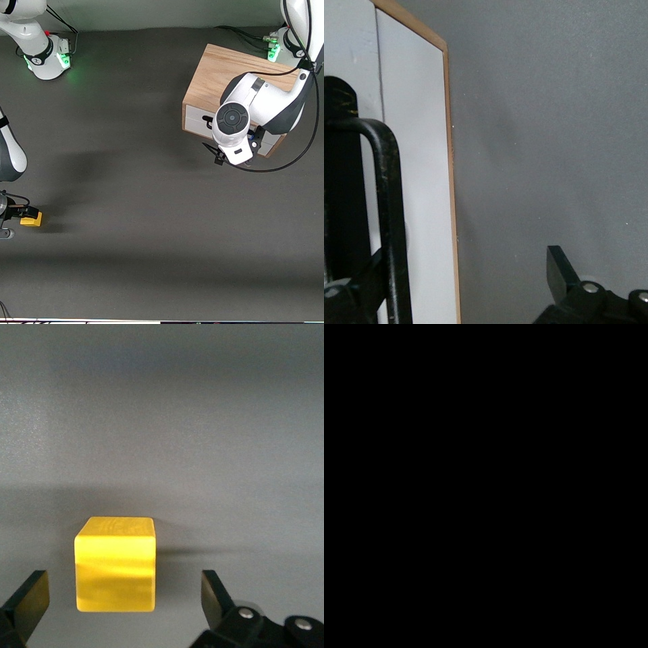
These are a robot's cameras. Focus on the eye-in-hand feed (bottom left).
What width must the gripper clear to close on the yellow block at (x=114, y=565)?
4.7 centimetres.
